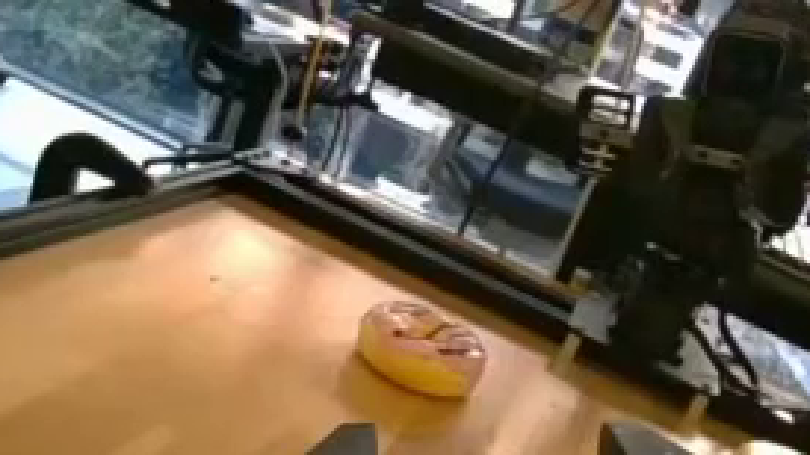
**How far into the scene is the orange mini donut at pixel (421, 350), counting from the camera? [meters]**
0.59

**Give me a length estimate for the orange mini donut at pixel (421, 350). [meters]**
0.08

